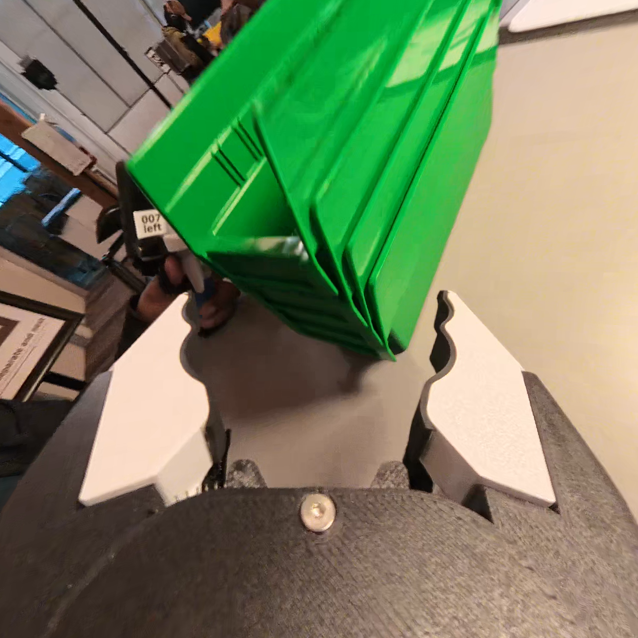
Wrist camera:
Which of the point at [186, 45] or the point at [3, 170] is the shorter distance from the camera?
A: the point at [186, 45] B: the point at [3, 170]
A
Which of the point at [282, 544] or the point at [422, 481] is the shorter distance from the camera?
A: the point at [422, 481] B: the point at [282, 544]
B
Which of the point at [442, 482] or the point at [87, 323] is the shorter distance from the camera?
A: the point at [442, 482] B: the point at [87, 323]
A
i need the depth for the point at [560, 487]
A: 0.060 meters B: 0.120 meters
A
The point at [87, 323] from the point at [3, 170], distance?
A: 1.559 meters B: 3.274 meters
B
